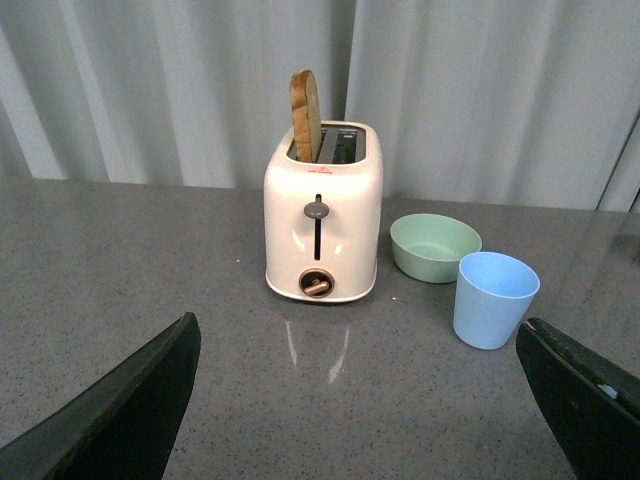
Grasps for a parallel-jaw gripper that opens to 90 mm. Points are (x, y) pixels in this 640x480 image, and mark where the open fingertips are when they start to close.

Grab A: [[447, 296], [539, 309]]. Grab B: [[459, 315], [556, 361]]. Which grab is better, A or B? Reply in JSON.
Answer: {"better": "A", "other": "slips"}

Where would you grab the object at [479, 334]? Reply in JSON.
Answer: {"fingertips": [[448, 281], [538, 307]]}

